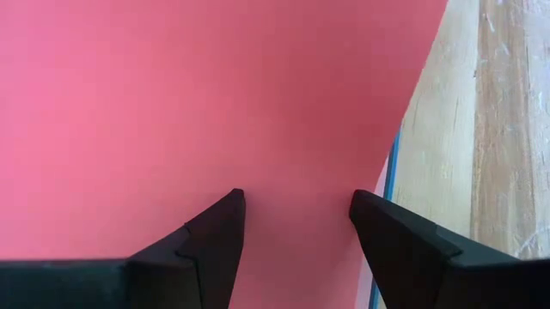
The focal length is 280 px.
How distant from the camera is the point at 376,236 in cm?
8.8

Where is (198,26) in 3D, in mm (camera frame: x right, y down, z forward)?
(-32, -53, 111)

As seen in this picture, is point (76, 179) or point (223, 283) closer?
point (223, 283)

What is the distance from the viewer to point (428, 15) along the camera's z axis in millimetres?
119

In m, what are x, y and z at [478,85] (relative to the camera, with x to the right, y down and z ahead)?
(0.085, -0.030, 0.116)

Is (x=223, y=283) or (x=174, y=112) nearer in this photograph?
(x=223, y=283)

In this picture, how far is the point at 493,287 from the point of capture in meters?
0.047

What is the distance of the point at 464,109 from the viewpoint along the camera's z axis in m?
0.114

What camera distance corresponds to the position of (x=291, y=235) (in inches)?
4.11

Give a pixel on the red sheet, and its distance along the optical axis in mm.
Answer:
[215,94], 109 mm

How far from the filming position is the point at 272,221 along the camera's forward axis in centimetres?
10.4

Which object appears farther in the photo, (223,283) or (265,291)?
(265,291)

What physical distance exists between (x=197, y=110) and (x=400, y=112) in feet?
0.263

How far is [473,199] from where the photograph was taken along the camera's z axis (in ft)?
0.362

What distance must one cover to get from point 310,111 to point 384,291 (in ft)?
0.220

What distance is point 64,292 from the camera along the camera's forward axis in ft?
0.115

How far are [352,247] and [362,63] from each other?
0.072 metres

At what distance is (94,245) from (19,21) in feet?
0.317
